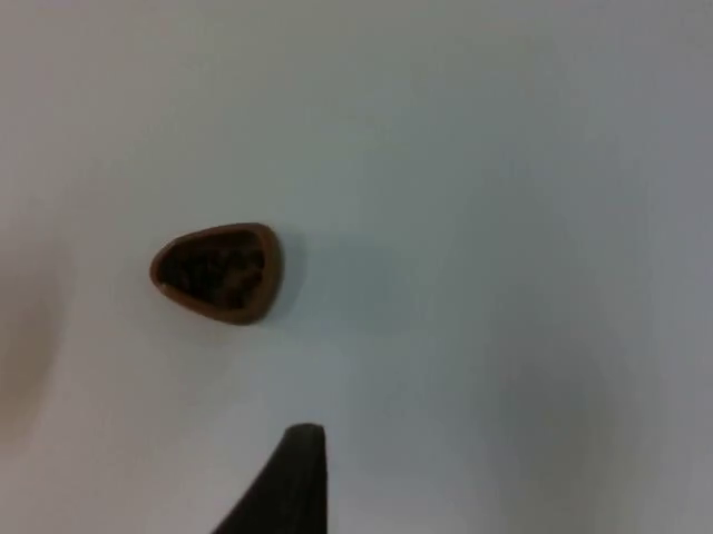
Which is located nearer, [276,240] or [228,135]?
[276,240]

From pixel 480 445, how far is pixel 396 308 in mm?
109

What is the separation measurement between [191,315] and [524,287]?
24.0cm

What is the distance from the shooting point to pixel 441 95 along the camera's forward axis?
0.541m

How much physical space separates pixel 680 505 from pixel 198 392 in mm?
314

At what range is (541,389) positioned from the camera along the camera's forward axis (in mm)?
441

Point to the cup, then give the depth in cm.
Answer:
[217,272], 50.3 cm

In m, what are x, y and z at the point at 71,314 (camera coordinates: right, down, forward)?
(-0.213, 0.021, 0.514)

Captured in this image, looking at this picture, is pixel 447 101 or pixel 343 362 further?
pixel 447 101

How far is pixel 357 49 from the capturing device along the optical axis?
57.2cm

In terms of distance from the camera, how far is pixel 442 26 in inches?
22.38

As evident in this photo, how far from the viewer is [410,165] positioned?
521mm

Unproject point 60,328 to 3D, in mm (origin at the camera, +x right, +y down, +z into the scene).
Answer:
(-220, 32, 511)

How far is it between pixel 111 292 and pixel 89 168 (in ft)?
0.384

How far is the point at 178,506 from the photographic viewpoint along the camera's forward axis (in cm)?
44.9

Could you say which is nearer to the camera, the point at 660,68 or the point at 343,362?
the point at 343,362

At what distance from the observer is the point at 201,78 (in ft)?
1.914

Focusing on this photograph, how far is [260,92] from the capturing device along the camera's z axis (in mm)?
568
